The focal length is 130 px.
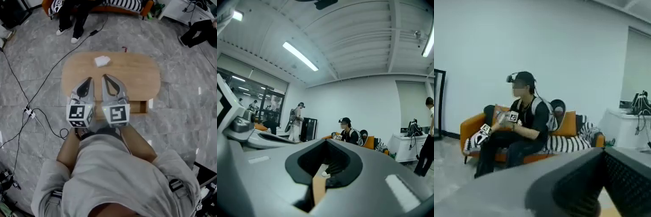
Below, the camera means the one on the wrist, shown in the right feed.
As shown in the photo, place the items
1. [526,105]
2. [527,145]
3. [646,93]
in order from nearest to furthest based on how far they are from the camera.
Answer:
[527,145] < [526,105] < [646,93]

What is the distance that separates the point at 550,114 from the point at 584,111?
2.657 feet

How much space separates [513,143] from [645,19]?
2.90 meters

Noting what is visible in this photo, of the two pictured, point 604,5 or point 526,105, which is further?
point 604,5

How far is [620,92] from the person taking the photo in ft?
6.91

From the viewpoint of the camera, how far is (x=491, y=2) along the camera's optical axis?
190.7 cm

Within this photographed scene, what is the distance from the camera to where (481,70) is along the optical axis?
211.5cm

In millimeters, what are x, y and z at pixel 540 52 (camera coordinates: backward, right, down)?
(-2036, -72, -848)

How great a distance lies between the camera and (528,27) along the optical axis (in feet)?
6.46

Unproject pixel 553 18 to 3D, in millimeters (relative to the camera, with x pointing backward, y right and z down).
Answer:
(-1918, 83, -1430)

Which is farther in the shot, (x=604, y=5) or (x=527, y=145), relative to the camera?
(x=604, y=5)

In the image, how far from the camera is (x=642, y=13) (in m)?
1.62

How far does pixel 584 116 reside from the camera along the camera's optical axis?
2.15 meters

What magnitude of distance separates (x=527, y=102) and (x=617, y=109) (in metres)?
1.58

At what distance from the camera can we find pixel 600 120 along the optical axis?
219.6cm

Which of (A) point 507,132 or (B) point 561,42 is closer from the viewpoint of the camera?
(A) point 507,132

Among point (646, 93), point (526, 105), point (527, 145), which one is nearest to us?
point (527, 145)

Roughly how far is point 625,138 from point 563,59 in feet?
5.15

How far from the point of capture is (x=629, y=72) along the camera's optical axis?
215.7 centimetres

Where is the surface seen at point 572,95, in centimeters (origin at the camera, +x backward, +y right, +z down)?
(-214.1, 46.7, -20.1)

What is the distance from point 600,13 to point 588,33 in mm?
476

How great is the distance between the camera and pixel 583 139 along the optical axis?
1.81 metres

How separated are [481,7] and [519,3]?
2.110 feet
